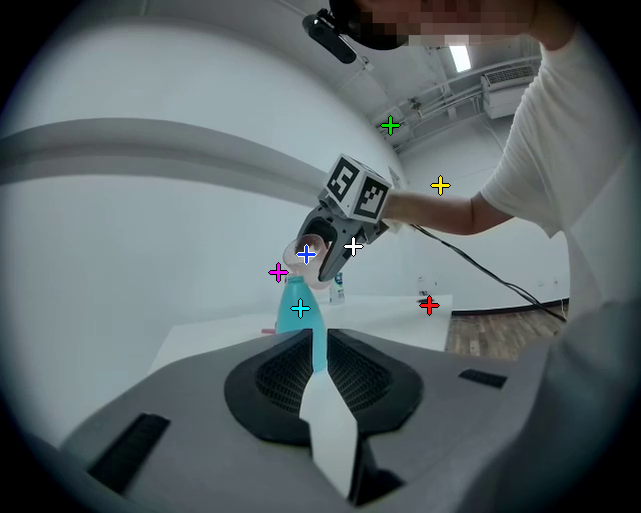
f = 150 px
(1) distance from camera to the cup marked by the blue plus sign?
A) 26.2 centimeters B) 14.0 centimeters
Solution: A) 26.2 centimeters
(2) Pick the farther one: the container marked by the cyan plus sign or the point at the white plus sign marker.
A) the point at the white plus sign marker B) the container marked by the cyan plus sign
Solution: A) the point at the white plus sign marker
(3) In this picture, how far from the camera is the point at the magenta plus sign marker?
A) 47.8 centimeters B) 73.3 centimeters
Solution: B) 73.3 centimeters
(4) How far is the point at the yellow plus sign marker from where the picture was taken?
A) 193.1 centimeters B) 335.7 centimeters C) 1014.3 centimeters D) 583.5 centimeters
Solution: A) 193.1 centimeters
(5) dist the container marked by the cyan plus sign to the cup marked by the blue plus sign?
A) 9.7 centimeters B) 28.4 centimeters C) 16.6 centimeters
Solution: A) 9.7 centimeters
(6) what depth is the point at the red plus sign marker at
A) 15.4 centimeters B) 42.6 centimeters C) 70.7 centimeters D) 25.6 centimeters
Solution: B) 42.6 centimeters
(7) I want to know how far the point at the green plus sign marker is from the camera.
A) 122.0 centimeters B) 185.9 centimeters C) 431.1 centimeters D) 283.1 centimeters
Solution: B) 185.9 centimeters
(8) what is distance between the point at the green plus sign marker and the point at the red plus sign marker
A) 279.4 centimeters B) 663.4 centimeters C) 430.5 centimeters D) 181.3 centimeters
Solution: A) 279.4 centimeters
